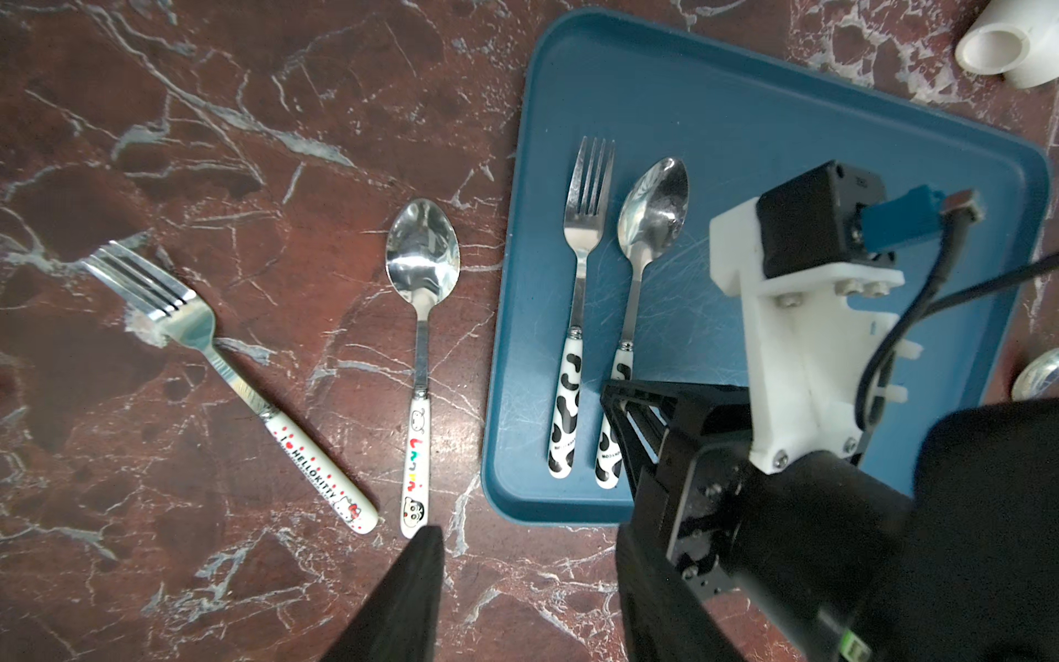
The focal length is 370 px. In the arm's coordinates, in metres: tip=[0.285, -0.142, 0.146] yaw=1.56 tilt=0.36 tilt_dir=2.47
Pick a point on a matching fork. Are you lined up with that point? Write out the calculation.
Matching fork: pixel (171, 304)
Spot straight below the gripper: (478, 377)
Offset right in the picture ~ -0.148 m
Offset up in the picture ~ 0.044 m
Picture right, in the arm's axes = (cos(yaw), sin(yaw)) = (cos(1.56), sin(1.56)) = (0.011, 1.000)
Picture up, in the arm's axes = (-sin(yaw), cos(yaw)) = (-1.000, 0.011)
Move = offset right * picture right + offset up * picture up = -0.148 * (0.011, 1.000) + 0.044 * (-1.000, 0.011) = (-0.046, -0.148) m
Goal = tip + move = (0.285, -0.142) + (-0.046, -0.148) = (0.239, -0.290) m
Length of the move = sqrt((-0.046)**2 + (-0.148)**2) = 0.155 m
Lined up (within 0.02 m)? 0.155 >= 0.02, so no
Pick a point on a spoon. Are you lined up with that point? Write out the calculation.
Spoon: pixel (421, 240)
Spot straight below the gripper: (478, 377)
Offset right in the picture ~ -0.028 m
Offset up in the picture ~ 0.073 m
Picture right, in the arm's axes = (cos(yaw), sin(yaw)) = (cos(1.56), sin(1.56)) = (0.011, 1.000)
Picture up, in the arm's axes = (-sin(yaw), cos(yaw)) = (-1.000, 0.011)
Move = offset right * picture right + offset up * picture up = -0.028 * (0.011, 1.000) + 0.073 * (-1.000, 0.011) = (-0.073, -0.027) m
Goal = tip + move = (0.285, -0.142) + (-0.073, -0.027) = (0.212, -0.169) m
Length of the move = sqrt((-0.073)**2 + (-0.027)**2) = 0.078 m
Lined up (within 0.02 m)? 0.078 >= 0.02, so no
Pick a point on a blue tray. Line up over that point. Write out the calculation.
Blue tray: pixel (648, 86)
Spot straight below the gripper: (478, 377)
Offset right in the picture ~ 0.095 m
Offset up in the picture ~ 0.152 m
Picture right, in the arm's axes = (cos(yaw), sin(yaw)) = (cos(1.56), sin(1.56)) = (0.011, 1.000)
Picture up, in the arm's axes = (-sin(yaw), cos(yaw)) = (-1.000, 0.011)
Move = offset right * picture right + offset up * picture up = 0.095 * (0.011, 1.000) + 0.152 * (-1.000, 0.011) = (-0.151, 0.097) m
Goal = tip + move = (0.285, -0.142) + (-0.151, 0.097) = (0.134, -0.045) m
Length of the move = sqrt((-0.151)**2 + 0.097**2) = 0.179 m
Lined up before moving (within 0.02 m)? 0.179 >= 0.02, so no
